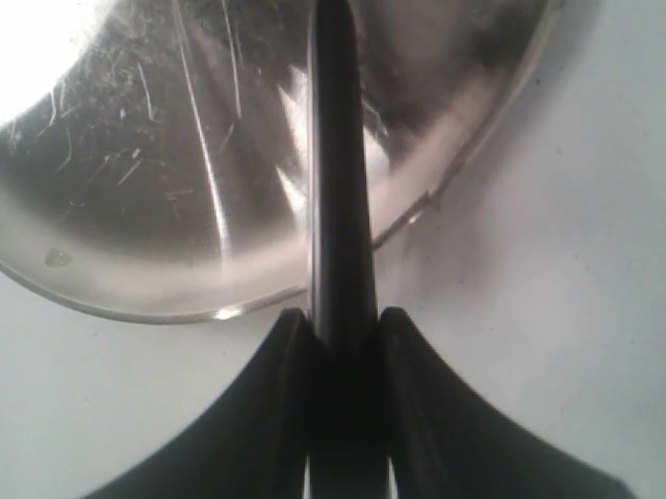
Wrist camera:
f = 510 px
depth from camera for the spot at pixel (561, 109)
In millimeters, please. 137 millimeters.
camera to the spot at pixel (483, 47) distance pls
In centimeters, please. 14.0 centimeters.
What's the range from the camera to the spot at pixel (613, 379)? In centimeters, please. 13.5 centimeters.
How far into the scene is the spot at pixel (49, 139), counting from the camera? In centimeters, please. 19.1 centimeters.
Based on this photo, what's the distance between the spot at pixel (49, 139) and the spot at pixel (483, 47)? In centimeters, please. 15.5 centimeters.
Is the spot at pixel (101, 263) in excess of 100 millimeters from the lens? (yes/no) Yes.
